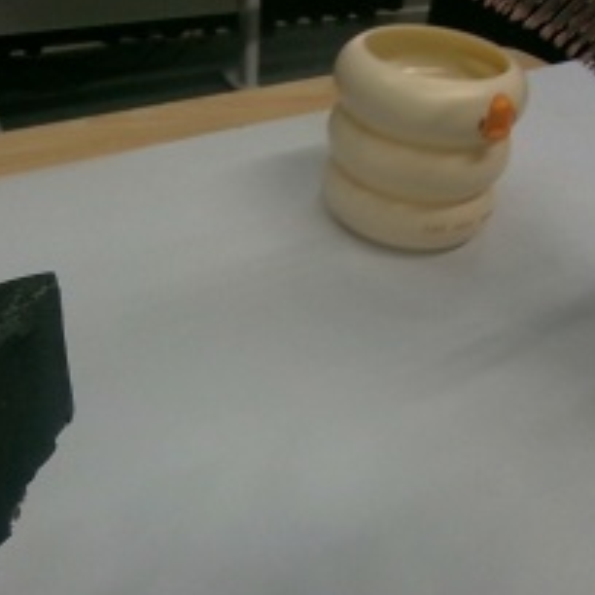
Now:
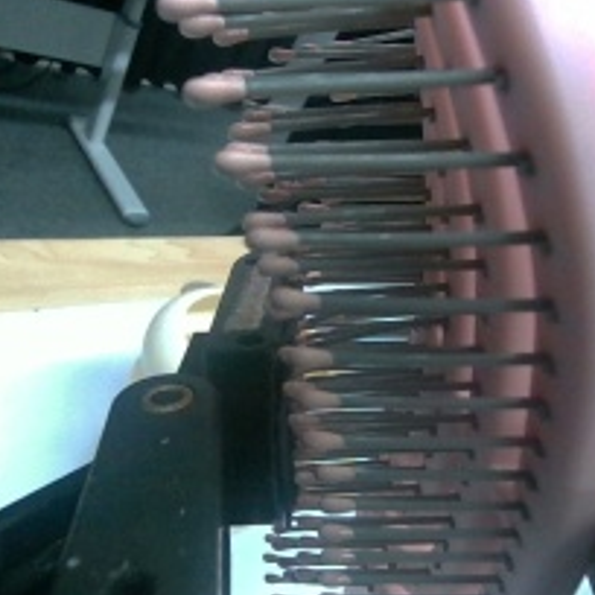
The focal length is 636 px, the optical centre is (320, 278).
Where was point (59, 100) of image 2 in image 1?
[209, 61]
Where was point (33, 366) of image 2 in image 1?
[248, 162]
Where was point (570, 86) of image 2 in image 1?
out of view
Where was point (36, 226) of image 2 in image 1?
hidden
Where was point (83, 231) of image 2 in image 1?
hidden
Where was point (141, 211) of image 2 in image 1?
hidden
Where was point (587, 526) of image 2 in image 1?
moved
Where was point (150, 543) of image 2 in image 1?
on the gripper
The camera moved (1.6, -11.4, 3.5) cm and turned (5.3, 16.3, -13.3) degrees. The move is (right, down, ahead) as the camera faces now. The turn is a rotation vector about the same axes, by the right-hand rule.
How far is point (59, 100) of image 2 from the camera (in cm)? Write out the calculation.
Match in image 1: (209, 61)
Lens distortion: small
With the camera's turn undone = (209, 61) rotated by (-5.3, -16.3, 13.3) degrees = (67, 67)
Shift in y = 67 - 100 = -33 px
Pixels from centre = 67 - 278 = -211 px
Depth = (focal length * move down - pixels from centre * move ahead) / shift = (636 * (-11.4) - (-211) * 3.5) / (-33) = (-7250.4 - (-738.5)) / (-33) = -6511.9 / (-33) = 197.3 cm
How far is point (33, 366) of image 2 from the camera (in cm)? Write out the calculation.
Match in image 1: (248, 162)
Lens distortion: small
With the camera's turn undone = (248, 162) rotated by (-5.3, -16.3, 13.3) degrees = (82, 180)
Shift in y = 180 - 366 = -186 px
Pixels from centre = 180 - 278 = -98 px
Depth = (focal length * move down - pixels from centre * move ahead) / shift = (636 * (-11.4) - (-98) * 3.5) / (-186) = (-7250.4 - (-343)) / (-186) = -6907.4 / (-186) = 37.1 cm
